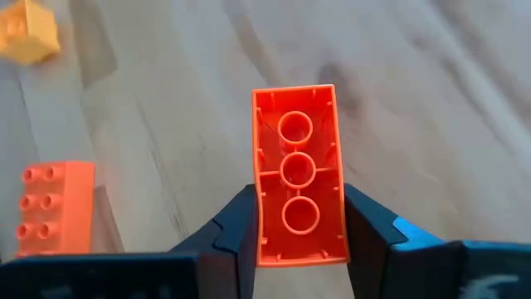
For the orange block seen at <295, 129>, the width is 3.0 cm.
